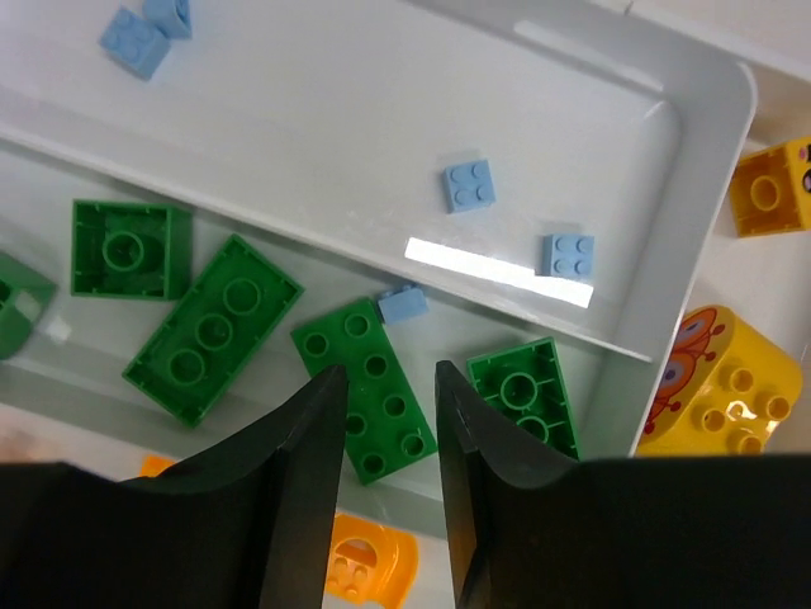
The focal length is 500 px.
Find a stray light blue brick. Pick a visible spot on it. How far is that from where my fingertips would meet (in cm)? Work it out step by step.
Where the fingertips would meet: pixel (390, 373), depth: about 14.9 cm
Stray light blue brick: pixel (401, 305), depth: about 17.9 cm
Ahead = object depth - fingertip depth = 17.9 - 14.9 = 3.0 cm
Right of the fingertips: about 0.3 cm
Down from the fingertips: about -2.0 cm
Straight-line distance = sqrt(ahead^2 + right^2 + down^2) = sqrt(3.0^2 + 0.3^2 + (-2.0)^2) = 3.6 cm
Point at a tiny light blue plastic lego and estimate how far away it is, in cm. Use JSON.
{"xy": [133, 41], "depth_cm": 17.1}
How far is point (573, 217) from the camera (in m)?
0.20
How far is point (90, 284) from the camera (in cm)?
16.4
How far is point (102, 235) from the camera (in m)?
0.17
